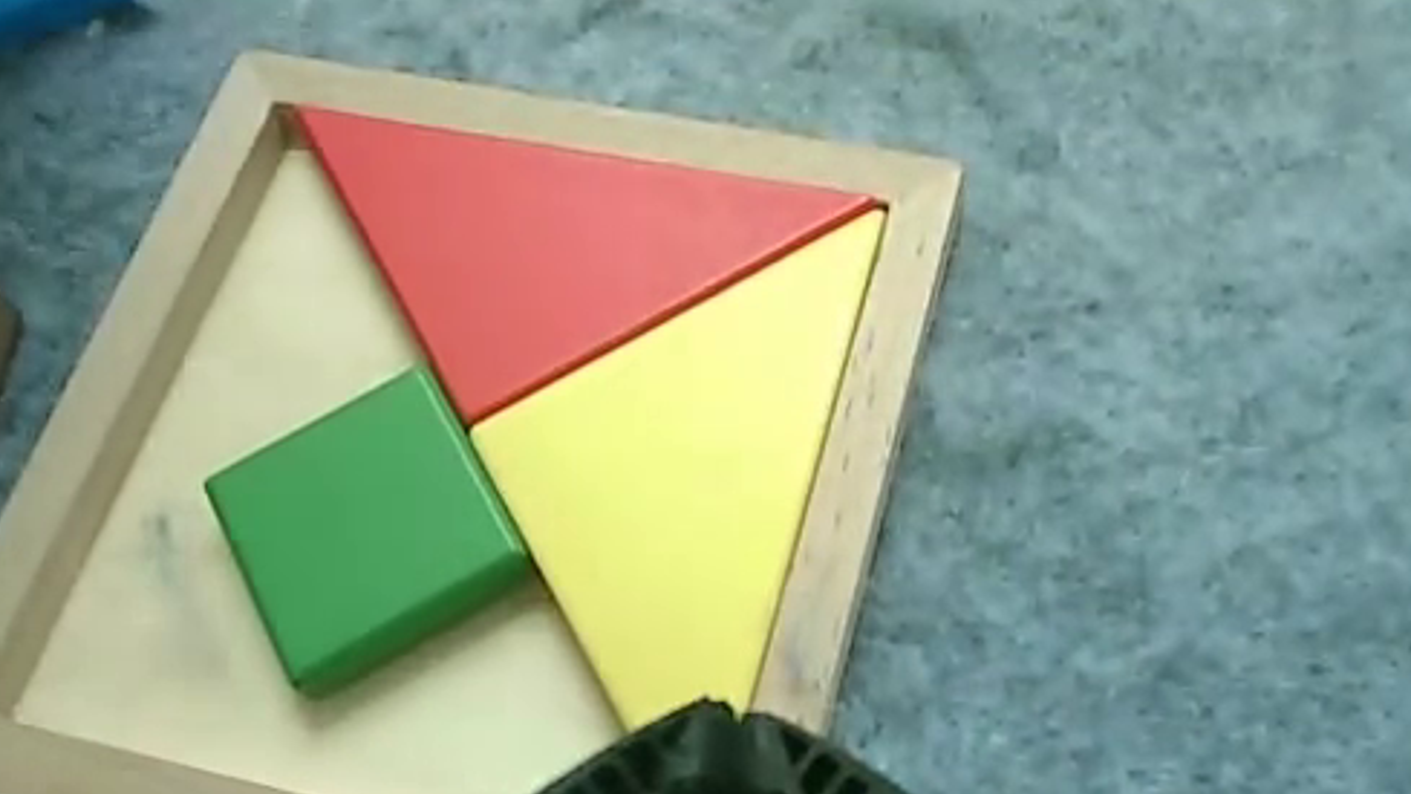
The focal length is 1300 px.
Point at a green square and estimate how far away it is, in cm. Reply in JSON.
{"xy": [365, 526], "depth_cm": 17.5}
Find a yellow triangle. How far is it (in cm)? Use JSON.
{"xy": [685, 509], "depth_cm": 17.4}
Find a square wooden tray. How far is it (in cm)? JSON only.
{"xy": [913, 321], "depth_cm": 18.3}
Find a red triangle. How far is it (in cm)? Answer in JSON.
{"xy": [541, 241], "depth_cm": 19.3}
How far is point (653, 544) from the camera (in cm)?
17.2
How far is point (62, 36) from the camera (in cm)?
23.0
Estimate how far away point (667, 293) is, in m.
0.19
